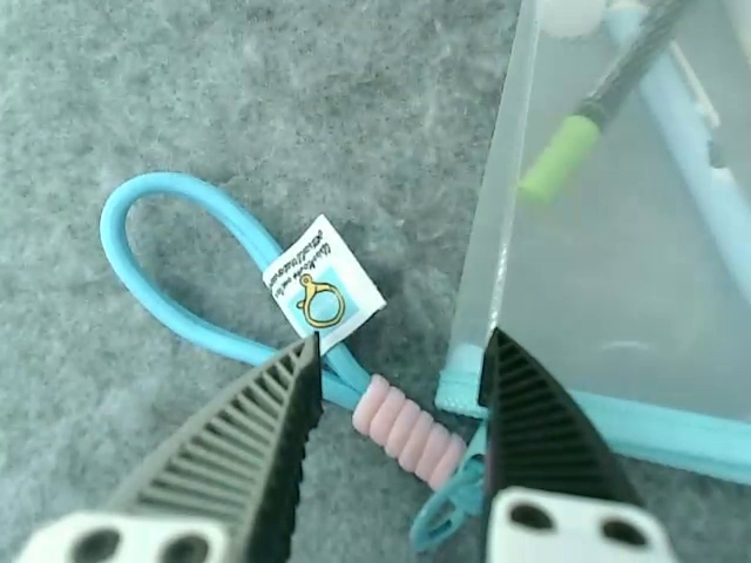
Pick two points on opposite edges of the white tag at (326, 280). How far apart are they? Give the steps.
True span ≈ 2.6 cm
Edges: (284, 312), (356, 259)
Apparent span = sqrt((356 - 284)^2 + (312 - 259)^2) = 89 px
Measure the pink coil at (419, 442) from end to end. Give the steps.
True span ≈ 3.0 cm
Edges: (362, 398), (453, 469)
Apparent span = sqrt((453 - 362)^2 + (469 - 398)^2) = 115 px
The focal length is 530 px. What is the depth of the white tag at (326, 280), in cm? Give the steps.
Distance = focal length * true span / apparent span = 530 * 2.6 / 89 = 15.5 cm
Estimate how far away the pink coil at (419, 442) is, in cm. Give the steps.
Distance = focal length * true span / apparent span = 530 * 3.0 / 115 = 13.8 cm
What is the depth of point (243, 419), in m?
0.10
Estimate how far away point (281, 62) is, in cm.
18.7
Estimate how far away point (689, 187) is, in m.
0.16
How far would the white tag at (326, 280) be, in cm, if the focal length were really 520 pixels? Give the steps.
Distance = focal length * true span / apparent span = 520 * 2.6 / 89 = 15.2 cm
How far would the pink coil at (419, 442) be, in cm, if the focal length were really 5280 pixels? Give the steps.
Distance = focal length * true span / apparent span = 5280 * 3.0 / 115 = 137.7 cm
